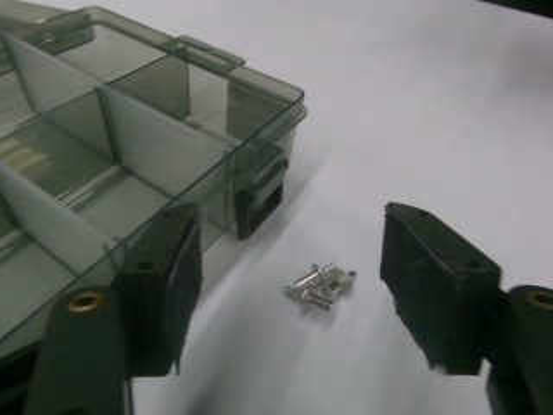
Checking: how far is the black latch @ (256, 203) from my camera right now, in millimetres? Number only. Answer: 132
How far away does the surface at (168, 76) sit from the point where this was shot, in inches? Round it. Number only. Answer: 6
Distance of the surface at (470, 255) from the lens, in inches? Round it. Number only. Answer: 3
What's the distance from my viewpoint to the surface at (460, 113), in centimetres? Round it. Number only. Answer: 23
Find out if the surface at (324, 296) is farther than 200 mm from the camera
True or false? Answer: False.
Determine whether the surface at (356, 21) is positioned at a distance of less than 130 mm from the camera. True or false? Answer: False.
